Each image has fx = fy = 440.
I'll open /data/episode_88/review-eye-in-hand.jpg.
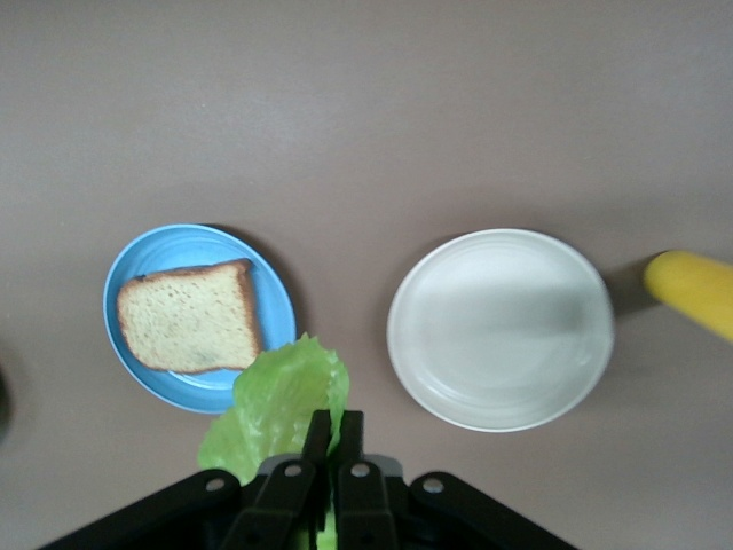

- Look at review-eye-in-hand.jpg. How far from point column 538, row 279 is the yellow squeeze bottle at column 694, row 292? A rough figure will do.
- It's about 5 inches.
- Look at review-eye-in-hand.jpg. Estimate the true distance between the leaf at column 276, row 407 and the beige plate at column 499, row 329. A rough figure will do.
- Best guess: 12 inches.
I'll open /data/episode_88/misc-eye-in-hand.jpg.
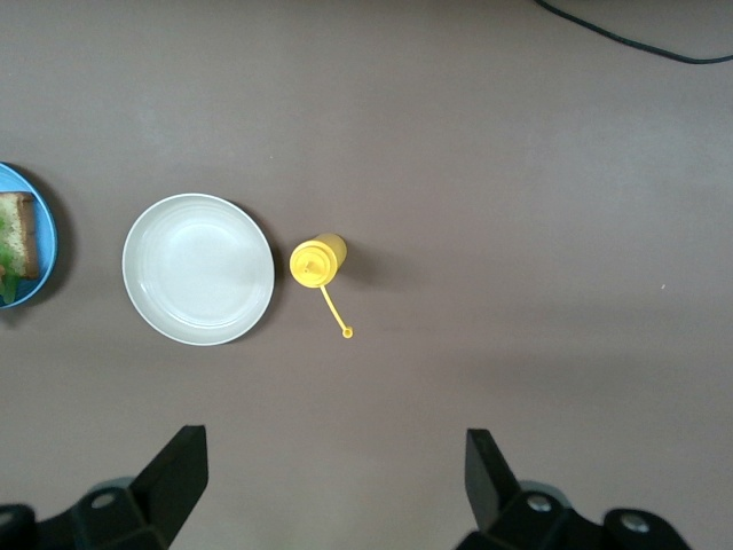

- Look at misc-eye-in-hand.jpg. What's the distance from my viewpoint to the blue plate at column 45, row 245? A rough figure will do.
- I'd say 23 inches.
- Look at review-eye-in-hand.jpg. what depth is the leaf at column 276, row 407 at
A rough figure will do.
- About 6 inches from the camera.
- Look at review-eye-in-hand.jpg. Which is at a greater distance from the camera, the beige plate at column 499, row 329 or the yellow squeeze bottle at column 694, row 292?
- That would be the beige plate.
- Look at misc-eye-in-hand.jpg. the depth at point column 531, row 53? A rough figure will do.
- Depth: 21 inches.
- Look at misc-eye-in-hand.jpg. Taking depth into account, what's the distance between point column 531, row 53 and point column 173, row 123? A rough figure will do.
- Around 18 inches, point to point.
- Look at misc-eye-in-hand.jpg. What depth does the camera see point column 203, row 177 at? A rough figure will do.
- About 22 inches.
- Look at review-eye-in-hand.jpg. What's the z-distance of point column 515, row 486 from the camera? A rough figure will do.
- About 19 inches.
